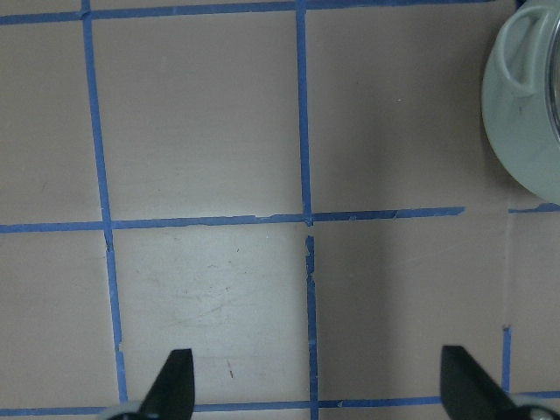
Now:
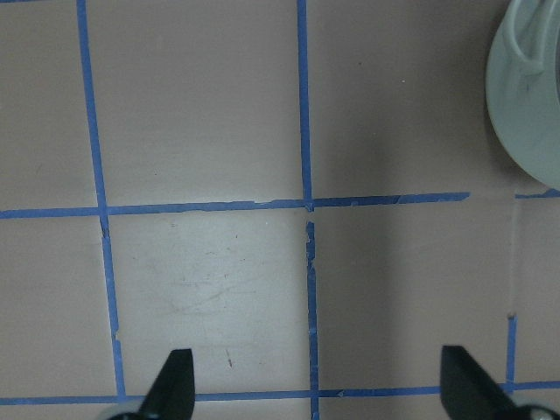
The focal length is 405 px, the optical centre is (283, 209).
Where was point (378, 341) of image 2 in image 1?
[376, 352]
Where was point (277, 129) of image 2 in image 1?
[278, 146]
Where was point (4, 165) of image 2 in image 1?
[11, 181]
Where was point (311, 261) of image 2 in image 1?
[310, 274]
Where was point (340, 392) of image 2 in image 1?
[339, 403]
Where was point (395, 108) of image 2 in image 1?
[392, 125]
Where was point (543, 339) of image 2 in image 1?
[538, 349]
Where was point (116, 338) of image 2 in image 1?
[120, 349]
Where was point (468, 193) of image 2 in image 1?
[463, 208]
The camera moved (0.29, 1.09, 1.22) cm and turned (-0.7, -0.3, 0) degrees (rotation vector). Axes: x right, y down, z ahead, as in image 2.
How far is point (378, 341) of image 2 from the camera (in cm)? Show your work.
In image 1: (376, 352)
Lens distortion: small
Corrected for the turn = (376, 352) rotated by (0.7, 0.3, 0) degrees = (378, 347)
Disparity in y = 347 - 341 = 6 px, too small to triangulate
Depth ≈ 49.6 cm
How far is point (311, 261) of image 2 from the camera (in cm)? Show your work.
In image 1: (310, 274)
Lens distortion: small
Corrected for the turn = (310, 274) rotated by (0.7, 0.3, 0) degrees = (312, 269)
Disparity in y = 269 - 261 = 8 px, too small to triangulate
Depth ≈ 48.1 cm
